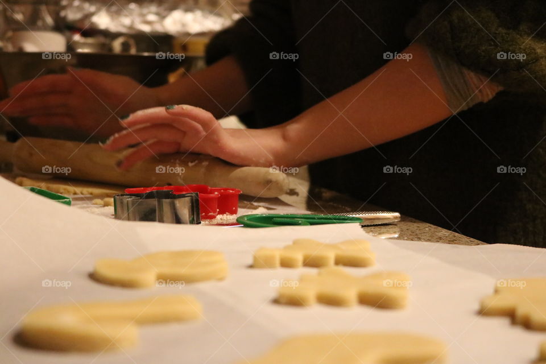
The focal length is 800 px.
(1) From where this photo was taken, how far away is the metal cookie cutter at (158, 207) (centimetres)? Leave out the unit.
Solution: 56.2
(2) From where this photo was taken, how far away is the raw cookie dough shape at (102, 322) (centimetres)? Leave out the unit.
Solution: 40.1
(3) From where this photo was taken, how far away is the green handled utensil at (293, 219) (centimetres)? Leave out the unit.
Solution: 57.5
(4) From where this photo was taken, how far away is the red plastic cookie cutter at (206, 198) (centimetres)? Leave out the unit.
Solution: 61.5
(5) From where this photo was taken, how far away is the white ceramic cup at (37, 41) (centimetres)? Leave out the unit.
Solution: 105.4
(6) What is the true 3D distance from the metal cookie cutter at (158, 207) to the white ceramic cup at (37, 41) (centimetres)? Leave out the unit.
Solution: 58.0
